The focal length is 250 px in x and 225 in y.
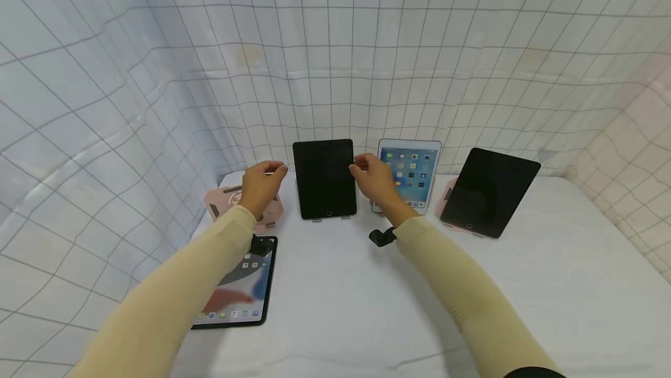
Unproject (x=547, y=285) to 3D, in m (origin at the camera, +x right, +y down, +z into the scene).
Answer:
(0.408, 0.216, 0.508)

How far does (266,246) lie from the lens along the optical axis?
44.8cm

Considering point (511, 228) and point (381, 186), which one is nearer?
point (381, 186)

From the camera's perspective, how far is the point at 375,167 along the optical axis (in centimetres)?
48.2

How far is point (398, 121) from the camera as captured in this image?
61.6cm

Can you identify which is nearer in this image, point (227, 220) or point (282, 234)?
point (227, 220)

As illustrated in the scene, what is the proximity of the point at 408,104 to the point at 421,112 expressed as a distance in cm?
4.3

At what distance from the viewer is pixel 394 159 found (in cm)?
55.9

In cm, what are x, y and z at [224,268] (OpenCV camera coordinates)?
(-17.0, 12.2, 35.1)

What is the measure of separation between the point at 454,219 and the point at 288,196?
0.541 m

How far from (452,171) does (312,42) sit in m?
0.524

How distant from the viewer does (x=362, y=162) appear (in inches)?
21.10

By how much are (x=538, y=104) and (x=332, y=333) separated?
2.280 ft

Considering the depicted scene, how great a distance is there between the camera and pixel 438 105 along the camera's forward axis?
0.593 m

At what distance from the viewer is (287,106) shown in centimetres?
58.2

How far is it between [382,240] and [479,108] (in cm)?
42.7

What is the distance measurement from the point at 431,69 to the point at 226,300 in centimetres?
64.5

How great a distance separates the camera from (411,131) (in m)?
0.641

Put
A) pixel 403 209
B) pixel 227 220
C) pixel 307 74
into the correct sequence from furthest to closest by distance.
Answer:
1. pixel 307 74
2. pixel 403 209
3. pixel 227 220

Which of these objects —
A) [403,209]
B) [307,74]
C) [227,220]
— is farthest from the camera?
[307,74]

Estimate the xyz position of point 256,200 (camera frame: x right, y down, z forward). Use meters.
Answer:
(-0.153, 0.020, 0.429)

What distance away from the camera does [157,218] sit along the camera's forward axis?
17.78 inches

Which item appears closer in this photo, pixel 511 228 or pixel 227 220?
pixel 227 220
